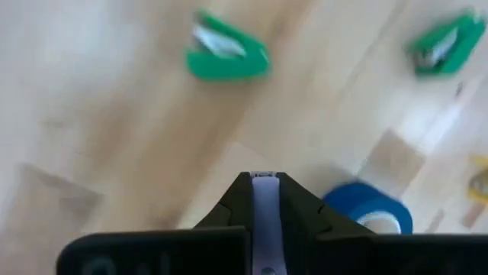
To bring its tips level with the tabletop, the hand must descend 35 mm.
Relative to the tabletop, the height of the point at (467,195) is 0 mm.
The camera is 130 mm above the tabletop.
